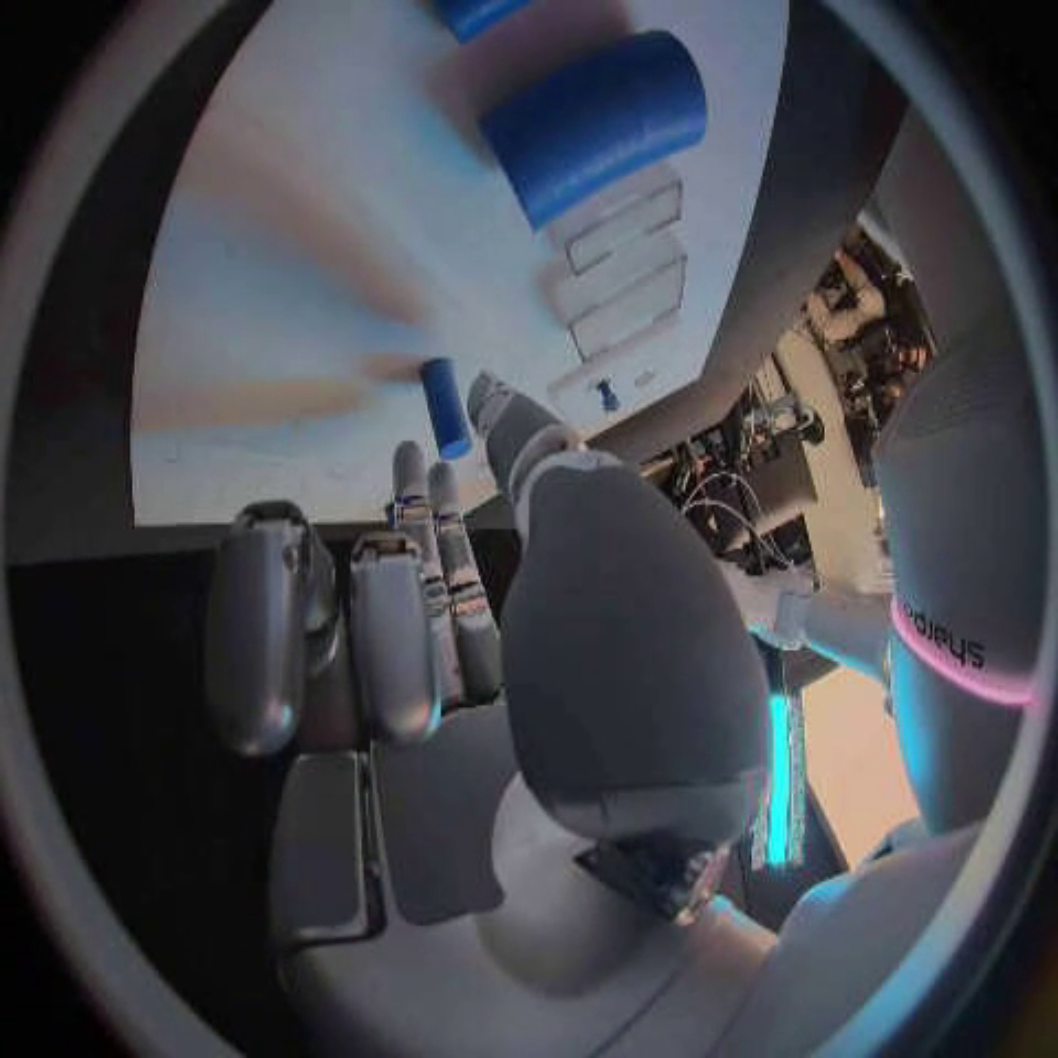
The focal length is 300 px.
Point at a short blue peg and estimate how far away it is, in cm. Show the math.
Location: (441, 406)
Edge pixels: (435, 359), (458, 458)
Apparent size = sqrt((458 - 435)^2 + (458 - 359)^2) = 102 px
True size: about 4.3 cm
Distance = focal length * true size / apparent size = 300 * 4.3 / 102 = 12.6 cm
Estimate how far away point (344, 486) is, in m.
0.212
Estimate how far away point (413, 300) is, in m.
0.106
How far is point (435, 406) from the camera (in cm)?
12.9
